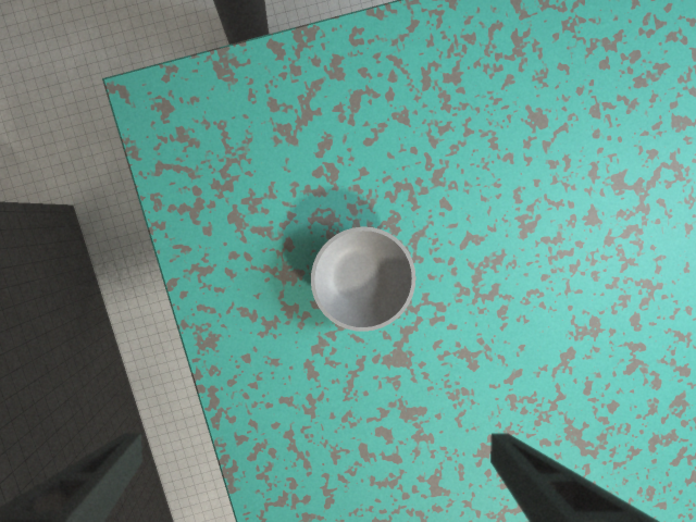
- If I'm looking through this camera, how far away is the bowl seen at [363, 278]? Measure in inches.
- 15.2 in
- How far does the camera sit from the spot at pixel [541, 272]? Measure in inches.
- 16.1 in
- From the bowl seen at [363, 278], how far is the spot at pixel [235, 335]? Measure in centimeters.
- 11.3 cm
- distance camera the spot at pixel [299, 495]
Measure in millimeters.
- 403 mm
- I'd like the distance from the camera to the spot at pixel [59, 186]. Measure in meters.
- 1.029 m
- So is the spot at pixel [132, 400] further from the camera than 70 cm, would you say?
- yes
